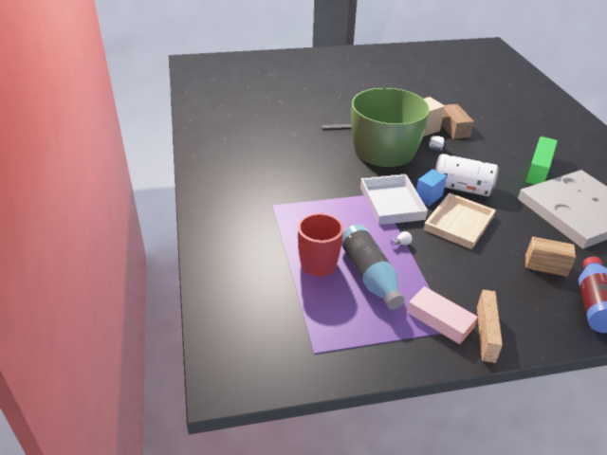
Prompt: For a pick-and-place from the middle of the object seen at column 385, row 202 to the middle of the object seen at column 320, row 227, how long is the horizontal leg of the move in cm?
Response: 24

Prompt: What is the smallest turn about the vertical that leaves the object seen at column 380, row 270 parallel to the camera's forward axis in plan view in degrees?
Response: 21

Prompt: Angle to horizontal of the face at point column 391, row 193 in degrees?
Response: 0

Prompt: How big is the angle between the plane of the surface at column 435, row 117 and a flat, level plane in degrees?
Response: 90

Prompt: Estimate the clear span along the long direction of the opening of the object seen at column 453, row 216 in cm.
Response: 11

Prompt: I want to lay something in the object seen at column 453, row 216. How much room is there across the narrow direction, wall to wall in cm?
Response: 9

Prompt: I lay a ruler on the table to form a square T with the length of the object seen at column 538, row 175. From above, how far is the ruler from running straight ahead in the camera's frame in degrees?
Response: 64

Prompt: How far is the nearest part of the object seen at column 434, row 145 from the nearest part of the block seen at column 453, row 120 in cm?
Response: 3

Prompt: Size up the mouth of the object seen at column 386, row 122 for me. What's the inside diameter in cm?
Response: 17

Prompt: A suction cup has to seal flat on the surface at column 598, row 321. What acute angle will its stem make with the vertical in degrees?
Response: 90

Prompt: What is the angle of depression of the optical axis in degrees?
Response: 39

